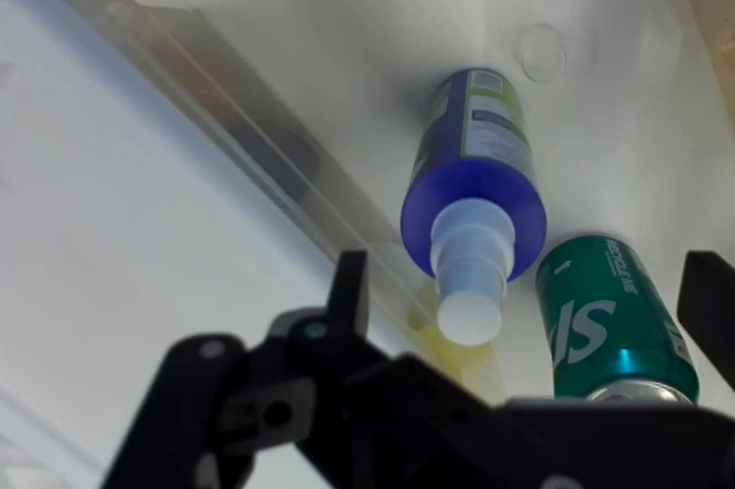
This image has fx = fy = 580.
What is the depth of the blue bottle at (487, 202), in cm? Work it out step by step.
True size ≈ 4.7 cm
Opposite edges: (401, 223), (537, 191)
Apparent size = √((537 - 401)² + (223 - 191)²) = 140 px
Distance from the camera = focal length · true size / apparent size = 580 · 4.7 / 140 = 19.5 cm
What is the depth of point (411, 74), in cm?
32.4
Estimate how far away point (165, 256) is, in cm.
23.1
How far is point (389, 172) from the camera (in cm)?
35.1
